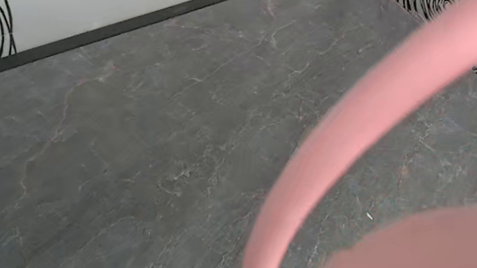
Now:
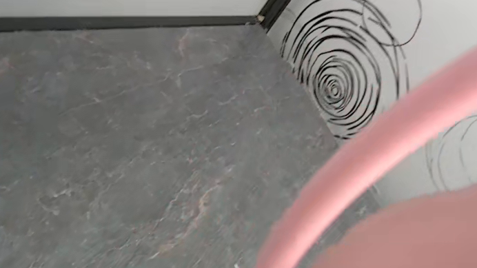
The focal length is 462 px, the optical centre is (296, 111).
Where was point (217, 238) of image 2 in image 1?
[343, 190]
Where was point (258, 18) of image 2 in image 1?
out of view
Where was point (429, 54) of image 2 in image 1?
out of view
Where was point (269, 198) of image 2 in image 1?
[393, 138]
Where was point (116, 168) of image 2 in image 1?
[227, 141]
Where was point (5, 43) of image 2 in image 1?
[106, 48]
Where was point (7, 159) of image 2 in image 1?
[127, 153]
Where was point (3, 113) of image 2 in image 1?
[116, 112]
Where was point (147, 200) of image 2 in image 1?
[263, 165]
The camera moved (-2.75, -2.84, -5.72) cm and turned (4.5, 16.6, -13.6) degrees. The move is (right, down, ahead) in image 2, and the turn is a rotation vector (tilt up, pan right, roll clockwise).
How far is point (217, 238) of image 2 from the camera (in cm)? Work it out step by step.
Same point in image 1: (343, 190)
Lens distortion: small, but non-square pixels can throw off triangulation
Estimated depth ≈ 59.6 cm
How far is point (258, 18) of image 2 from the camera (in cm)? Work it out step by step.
Same point in image 1: out of view, so can't triangulate
Estimated depth ≈ 98.7 cm
